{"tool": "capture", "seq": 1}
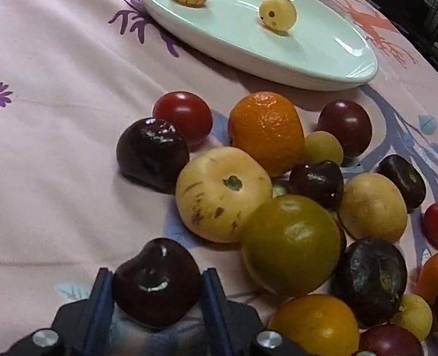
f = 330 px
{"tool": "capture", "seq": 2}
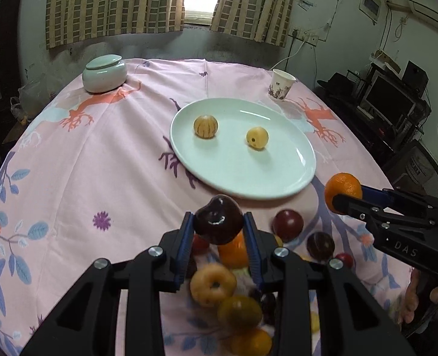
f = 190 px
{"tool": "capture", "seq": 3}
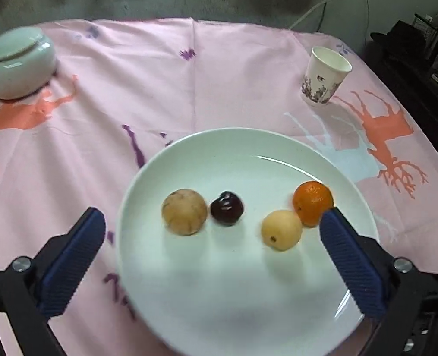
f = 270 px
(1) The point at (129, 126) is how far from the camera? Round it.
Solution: Approximately 32 centimeters.
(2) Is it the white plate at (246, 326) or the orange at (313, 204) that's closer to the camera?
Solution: The white plate is closest.
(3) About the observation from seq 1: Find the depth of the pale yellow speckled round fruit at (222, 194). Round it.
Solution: Maybe 14 centimeters.
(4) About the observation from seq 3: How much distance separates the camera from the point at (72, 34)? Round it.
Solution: Estimated at 44 centimeters.
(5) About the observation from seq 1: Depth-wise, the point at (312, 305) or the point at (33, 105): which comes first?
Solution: The point at (312, 305) is closer.
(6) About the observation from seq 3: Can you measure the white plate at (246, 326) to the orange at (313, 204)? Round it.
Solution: Straight line: 13 centimeters.
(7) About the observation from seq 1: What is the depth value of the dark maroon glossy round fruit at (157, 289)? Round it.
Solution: Close to 11 centimeters.
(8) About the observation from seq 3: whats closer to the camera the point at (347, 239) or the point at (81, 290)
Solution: That's the point at (347, 239).
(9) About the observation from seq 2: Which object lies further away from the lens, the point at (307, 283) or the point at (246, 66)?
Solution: The point at (246, 66) is the farther one.
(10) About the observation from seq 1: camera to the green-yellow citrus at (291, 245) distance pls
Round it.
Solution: It's roughly 11 centimeters from the lens.
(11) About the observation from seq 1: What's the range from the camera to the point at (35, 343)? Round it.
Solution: Its depth is about 6 centimeters.
